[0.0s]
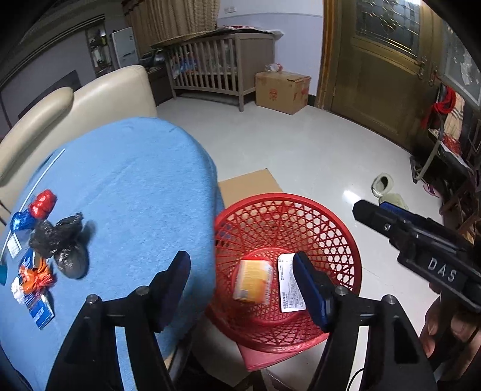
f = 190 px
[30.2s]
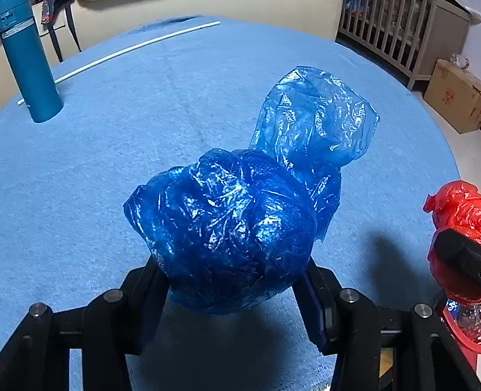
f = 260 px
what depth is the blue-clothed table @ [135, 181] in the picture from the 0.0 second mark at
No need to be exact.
0.28 meters

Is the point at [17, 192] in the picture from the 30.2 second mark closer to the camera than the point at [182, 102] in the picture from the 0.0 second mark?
yes

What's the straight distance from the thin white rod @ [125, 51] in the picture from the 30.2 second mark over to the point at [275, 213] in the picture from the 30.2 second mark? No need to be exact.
0.57 meters

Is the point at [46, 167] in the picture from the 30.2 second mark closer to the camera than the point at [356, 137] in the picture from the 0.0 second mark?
yes

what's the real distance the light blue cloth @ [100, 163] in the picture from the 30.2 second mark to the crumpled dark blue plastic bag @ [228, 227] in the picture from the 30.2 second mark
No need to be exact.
0.24 meters

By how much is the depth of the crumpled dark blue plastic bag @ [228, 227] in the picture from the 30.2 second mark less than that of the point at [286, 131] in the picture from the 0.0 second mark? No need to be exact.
1.42 meters

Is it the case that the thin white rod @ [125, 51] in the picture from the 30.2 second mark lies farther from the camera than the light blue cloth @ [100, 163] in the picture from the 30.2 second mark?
yes

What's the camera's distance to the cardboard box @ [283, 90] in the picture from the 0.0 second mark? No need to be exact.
1.53 meters

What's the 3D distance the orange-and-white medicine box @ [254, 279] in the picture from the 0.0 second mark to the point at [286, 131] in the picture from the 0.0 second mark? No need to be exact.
1.50 meters

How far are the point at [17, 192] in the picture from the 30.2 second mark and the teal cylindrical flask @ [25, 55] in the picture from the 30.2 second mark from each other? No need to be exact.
0.17 meters

